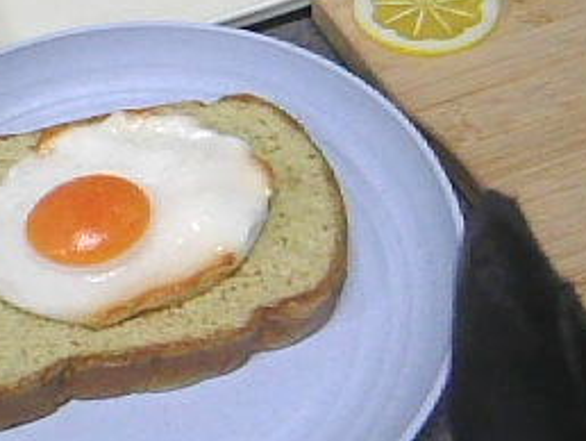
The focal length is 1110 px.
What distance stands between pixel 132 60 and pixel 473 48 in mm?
133

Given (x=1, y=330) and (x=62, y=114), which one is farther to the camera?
(x=62, y=114)

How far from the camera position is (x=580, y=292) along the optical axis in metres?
0.359

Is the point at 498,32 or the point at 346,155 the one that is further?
the point at 498,32

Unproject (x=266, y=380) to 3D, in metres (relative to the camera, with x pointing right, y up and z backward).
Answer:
(-0.009, -0.049, -0.357)

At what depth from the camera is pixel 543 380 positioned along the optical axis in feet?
0.319

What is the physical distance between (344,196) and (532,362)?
30.2cm

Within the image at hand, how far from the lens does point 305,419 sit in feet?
1.141

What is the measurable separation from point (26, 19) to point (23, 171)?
0.418ft

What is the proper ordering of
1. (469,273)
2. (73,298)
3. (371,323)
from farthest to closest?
1. (371,323)
2. (73,298)
3. (469,273)

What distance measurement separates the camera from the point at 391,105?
39.4cm

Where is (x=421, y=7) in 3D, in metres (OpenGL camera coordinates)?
(0.052, 0.085, -0.447)

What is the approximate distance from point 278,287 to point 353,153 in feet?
0.237

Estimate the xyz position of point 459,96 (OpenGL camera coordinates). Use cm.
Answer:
(6.2, 4.6, -41.9)

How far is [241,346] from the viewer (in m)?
0.350

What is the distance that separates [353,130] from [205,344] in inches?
4.10

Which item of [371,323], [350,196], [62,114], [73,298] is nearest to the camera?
[73,298]

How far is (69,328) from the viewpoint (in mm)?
345

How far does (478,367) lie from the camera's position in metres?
0.109

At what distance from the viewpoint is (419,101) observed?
418mm

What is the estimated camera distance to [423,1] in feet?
1.475

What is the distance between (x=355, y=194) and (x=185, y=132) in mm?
64

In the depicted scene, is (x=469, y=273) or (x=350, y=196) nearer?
(x=469, y=273)
